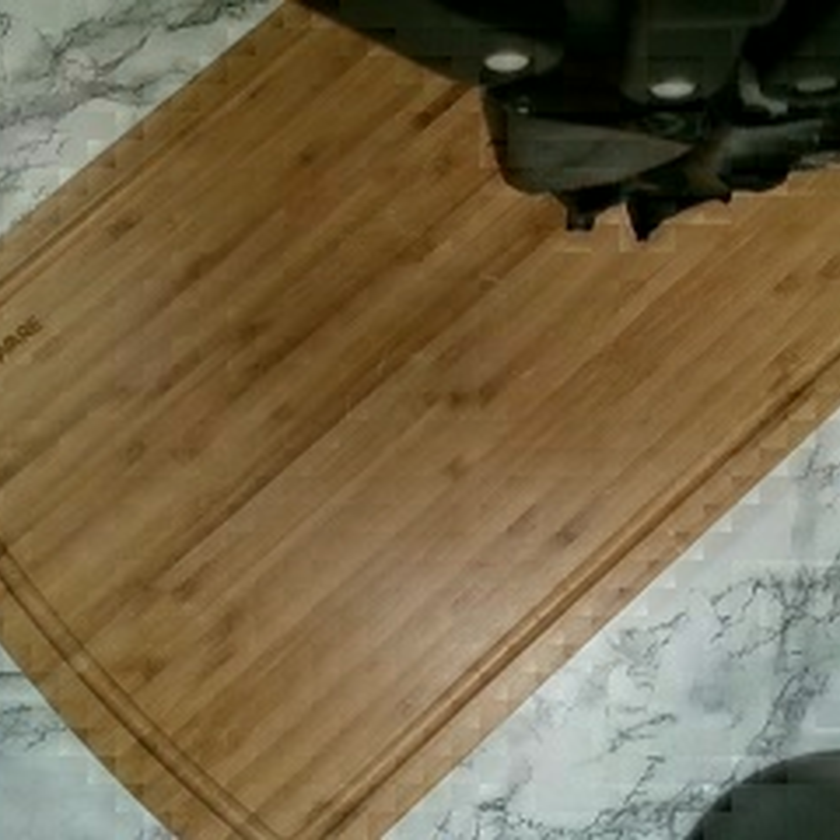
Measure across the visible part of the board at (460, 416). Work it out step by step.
Actual span ≈ 29.2 cm
Edge pixels: (175, 99), (624, 598)
Span in the image = √((624 − 175)² + (598 − 99)²) = 671 px
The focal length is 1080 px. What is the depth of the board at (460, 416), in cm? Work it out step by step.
Depth = focal length × actual span ÷ span in the image = 1080 × 29.2 ÷ 671 = 47.0 cm
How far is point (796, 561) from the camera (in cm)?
45.9
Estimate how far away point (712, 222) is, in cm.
46.4
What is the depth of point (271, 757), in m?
0.44
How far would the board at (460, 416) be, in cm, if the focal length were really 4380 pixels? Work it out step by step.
Depth = focal length × actual span ÷ span in the image = 4380 × 29.2 ÷ 671 = 190.6 cm
